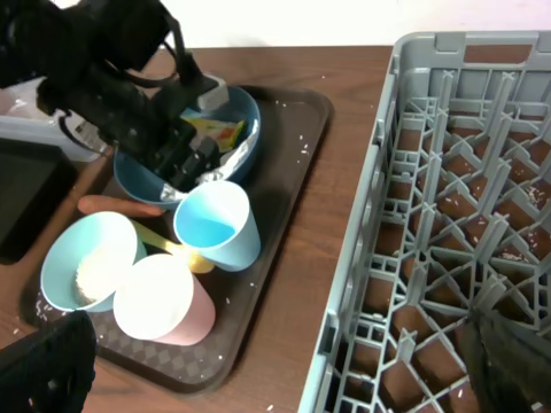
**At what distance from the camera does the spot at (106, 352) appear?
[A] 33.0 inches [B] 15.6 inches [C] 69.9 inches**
B

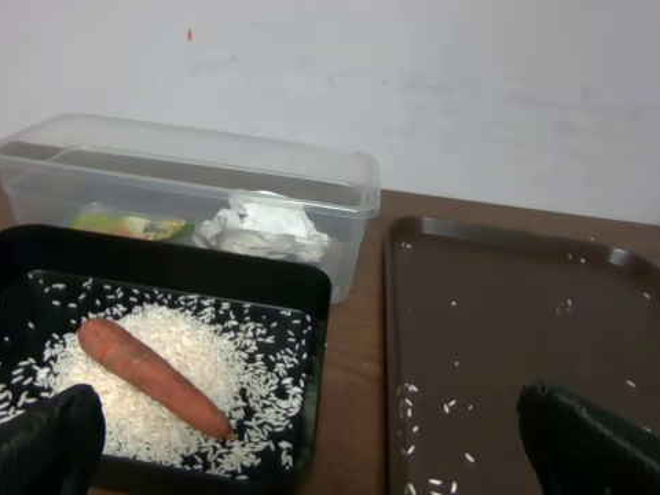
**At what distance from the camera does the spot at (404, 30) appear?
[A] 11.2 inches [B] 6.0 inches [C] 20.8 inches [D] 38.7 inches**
C

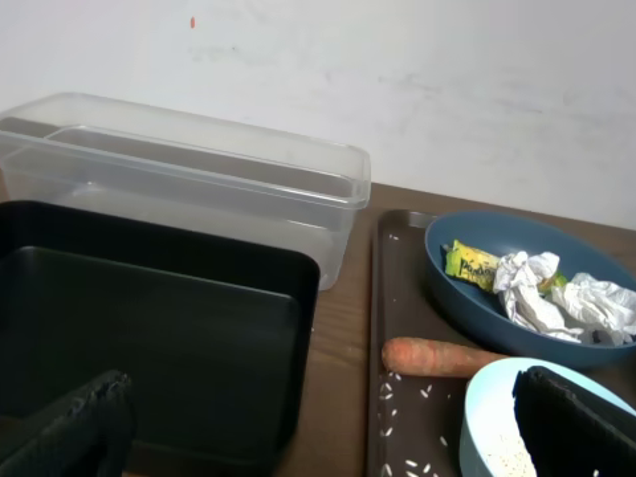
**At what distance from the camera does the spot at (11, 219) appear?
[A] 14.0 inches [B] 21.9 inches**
A

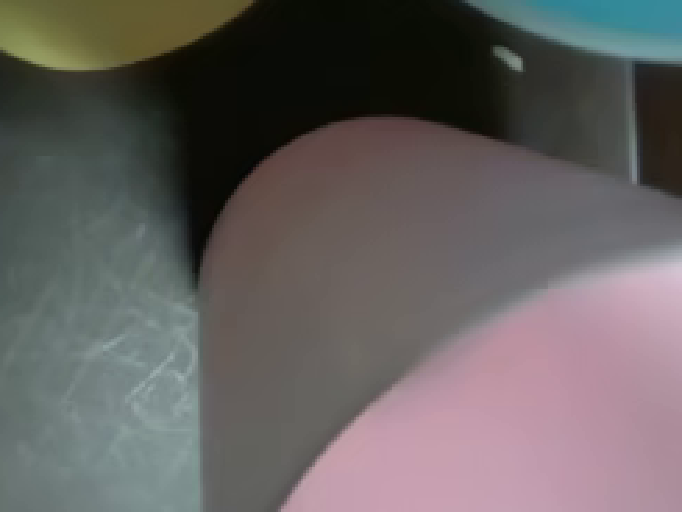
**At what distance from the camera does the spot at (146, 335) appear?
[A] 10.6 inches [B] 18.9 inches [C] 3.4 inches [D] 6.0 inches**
D

